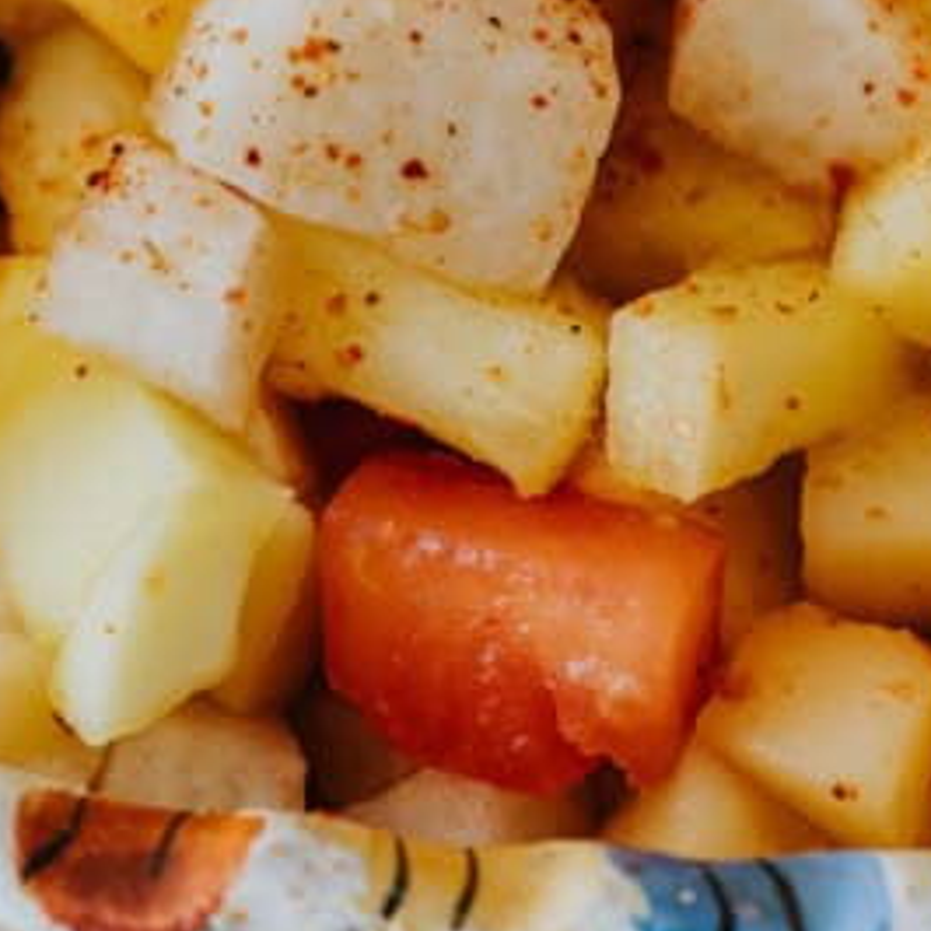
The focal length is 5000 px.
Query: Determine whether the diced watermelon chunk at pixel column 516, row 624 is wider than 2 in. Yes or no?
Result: no
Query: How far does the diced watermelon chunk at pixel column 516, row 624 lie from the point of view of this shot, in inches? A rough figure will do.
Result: about 12 in
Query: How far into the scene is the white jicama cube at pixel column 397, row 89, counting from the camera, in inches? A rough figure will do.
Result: about 12 in
